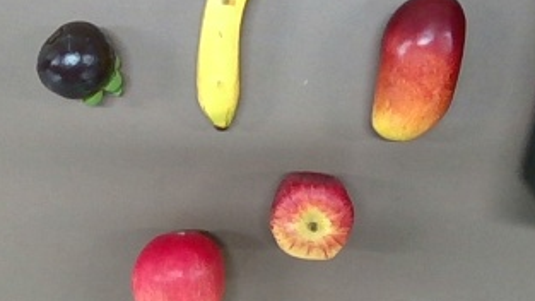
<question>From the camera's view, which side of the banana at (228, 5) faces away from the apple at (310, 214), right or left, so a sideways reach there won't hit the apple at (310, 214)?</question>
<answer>left</answer>
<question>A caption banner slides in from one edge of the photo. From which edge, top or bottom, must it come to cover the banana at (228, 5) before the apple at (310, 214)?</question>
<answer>top</answer>
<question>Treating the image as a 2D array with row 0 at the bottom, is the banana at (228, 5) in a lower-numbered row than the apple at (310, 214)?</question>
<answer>no</answer>
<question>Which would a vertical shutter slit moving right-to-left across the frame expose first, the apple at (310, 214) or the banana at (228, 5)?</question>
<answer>the apple</answer>
